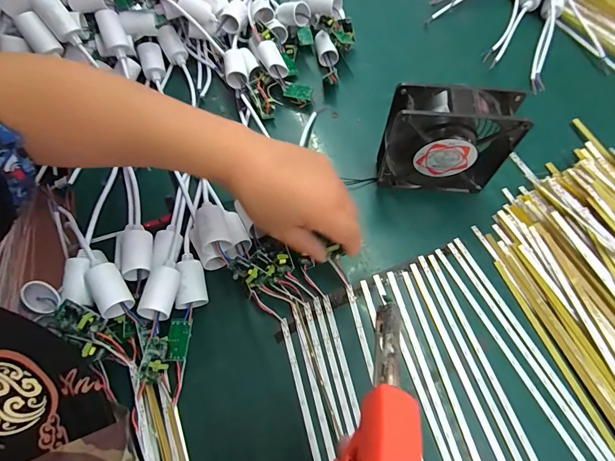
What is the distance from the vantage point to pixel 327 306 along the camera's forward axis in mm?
360

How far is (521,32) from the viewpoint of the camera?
54.2 centimetres

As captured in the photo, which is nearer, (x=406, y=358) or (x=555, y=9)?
(x=406, y=358)

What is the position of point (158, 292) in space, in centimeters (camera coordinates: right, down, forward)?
(-13.2, 5.5, 32.0)

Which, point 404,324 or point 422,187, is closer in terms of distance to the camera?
point 404,324

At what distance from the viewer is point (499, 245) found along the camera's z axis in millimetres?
390

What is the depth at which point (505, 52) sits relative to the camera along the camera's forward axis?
0.52 meters

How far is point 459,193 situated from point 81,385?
1.359 feet

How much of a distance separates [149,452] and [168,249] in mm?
173

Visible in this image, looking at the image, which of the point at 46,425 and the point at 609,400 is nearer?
the point at 46,425

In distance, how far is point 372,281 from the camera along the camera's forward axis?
0.37 meters

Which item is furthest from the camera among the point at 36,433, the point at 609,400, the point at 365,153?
the point at 365,153

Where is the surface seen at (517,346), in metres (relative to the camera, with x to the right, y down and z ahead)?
(0.204, 0.113, 0.351)

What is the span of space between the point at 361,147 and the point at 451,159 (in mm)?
121

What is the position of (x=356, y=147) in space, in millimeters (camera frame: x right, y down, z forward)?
(62, -104, 455)

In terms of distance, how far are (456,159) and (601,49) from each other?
0.36 m

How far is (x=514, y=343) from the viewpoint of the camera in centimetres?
35.2

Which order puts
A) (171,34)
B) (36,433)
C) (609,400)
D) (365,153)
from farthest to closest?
(171,34) > (365,153) > (609,400) > (36,433)

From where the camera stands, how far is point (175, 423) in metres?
0.32

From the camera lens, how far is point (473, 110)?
0.32 m

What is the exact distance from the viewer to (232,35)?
50.6 cm

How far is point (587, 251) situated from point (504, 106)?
16.5 cm

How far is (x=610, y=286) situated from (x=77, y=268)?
494 millimetres
